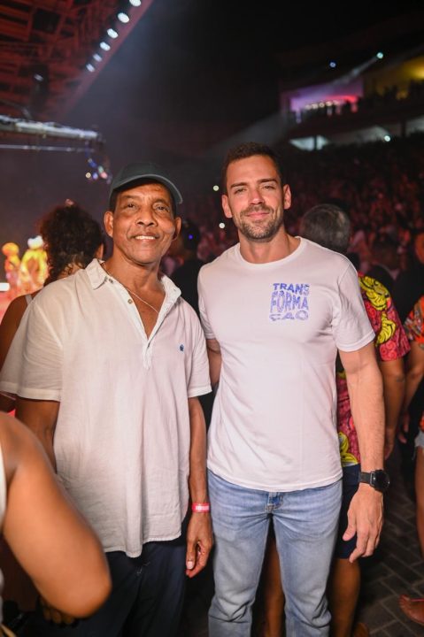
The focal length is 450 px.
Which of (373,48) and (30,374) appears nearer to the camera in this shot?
(30,374)

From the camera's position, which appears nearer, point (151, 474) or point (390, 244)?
point (151, 474)

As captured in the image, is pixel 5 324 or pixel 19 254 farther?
pixel 19 254

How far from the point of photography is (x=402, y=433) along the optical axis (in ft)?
13.4

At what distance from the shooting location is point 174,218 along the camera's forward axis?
2006mm

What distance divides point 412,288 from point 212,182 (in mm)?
19608

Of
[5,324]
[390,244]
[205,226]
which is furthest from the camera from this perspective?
[205,226]

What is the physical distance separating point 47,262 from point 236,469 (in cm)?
175

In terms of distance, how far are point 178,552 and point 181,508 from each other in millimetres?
189

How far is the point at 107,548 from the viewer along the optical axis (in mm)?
1660

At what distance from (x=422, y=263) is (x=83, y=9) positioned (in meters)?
6.88

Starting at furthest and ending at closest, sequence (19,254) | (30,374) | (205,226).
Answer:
(205,226)
(19,254)
(30,374)

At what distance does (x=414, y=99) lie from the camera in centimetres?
1942

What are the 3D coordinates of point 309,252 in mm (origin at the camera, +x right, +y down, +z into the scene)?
(449, -304, 2096)

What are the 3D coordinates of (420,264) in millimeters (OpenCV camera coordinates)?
(1799, -461, 3914)

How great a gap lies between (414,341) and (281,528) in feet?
5.03

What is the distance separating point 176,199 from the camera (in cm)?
207

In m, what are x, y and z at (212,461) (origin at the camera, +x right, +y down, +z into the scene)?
(0.00, 0.67, 2.14)

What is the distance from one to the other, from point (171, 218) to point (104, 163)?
10.3 meters

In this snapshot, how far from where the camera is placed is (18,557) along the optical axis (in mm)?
890

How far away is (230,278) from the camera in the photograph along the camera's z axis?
7.06ft

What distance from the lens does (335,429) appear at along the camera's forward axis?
81.0 inches

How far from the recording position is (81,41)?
8.18 metres
